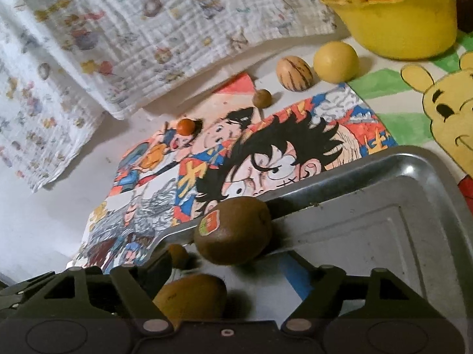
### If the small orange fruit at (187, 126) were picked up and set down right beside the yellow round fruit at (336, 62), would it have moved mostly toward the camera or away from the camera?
toward the camera

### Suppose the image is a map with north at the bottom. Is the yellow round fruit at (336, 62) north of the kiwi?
no

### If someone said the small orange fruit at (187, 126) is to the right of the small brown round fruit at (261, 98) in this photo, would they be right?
no

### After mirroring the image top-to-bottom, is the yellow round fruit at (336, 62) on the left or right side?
right

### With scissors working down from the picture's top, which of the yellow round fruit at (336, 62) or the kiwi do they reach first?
the yellow round fruit

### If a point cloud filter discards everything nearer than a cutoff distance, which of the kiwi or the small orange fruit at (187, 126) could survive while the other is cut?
the small orange fruit

